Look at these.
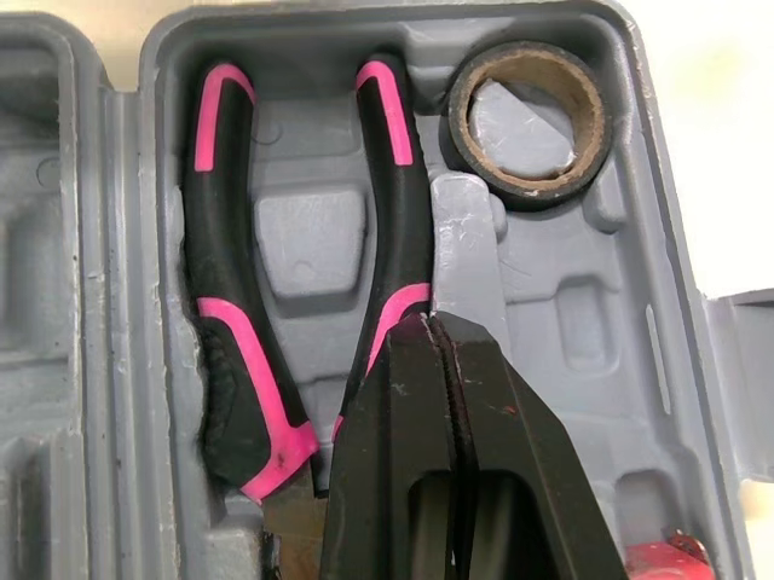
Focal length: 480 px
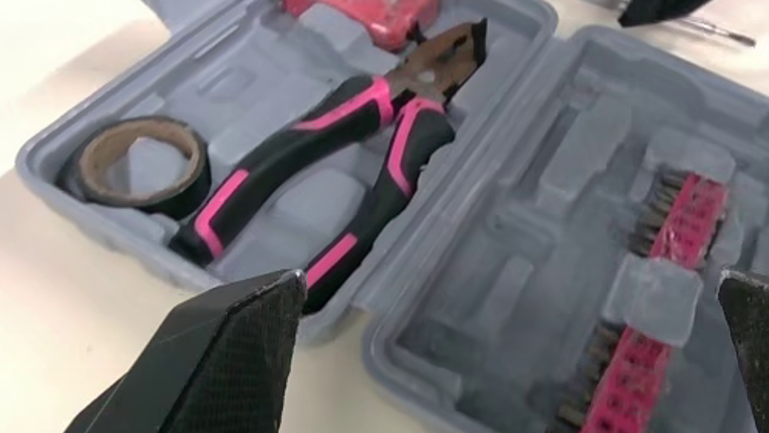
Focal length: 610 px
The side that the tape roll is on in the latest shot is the left.
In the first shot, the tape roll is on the right.
